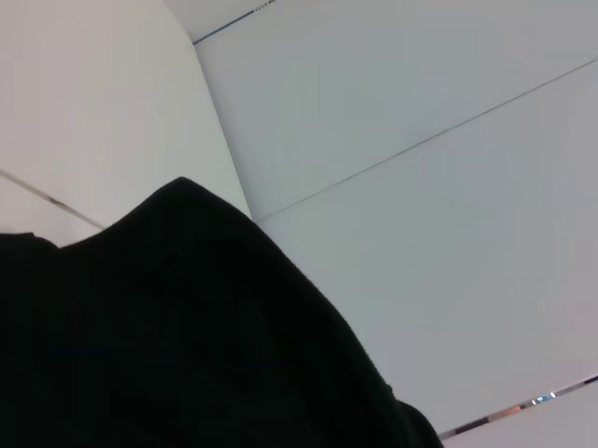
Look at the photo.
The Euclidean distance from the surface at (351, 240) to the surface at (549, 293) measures 0.24 meters.
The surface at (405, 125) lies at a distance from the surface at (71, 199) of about 0.50 meters.
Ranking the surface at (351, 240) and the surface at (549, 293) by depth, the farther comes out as the surface at (351, 240).
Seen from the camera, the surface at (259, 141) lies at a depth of 0.85 meters.
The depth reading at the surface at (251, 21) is 0.92 meters.
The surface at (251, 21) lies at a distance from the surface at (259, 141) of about 0.21 meters.
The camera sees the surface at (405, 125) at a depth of 0.77 meters.
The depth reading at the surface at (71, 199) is 0.39 meters.
